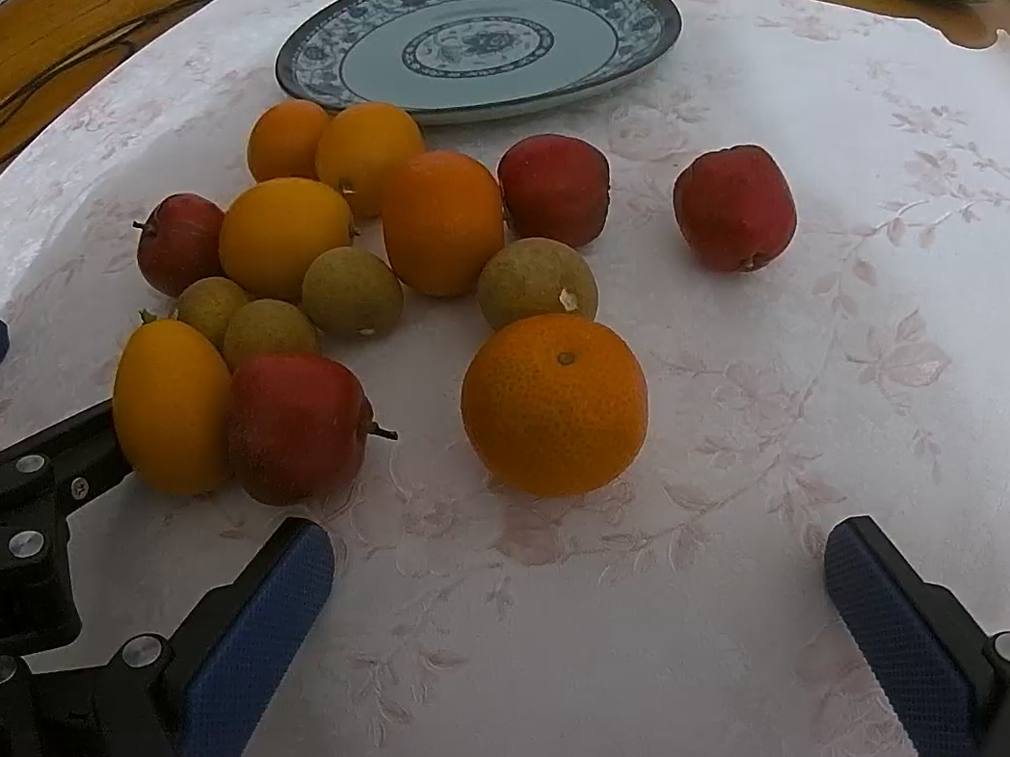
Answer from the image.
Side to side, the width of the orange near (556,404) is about 0.034 metres.
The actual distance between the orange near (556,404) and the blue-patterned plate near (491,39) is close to 0.206 metres.
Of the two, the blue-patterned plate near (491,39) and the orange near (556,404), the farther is the blue-patterned plate.
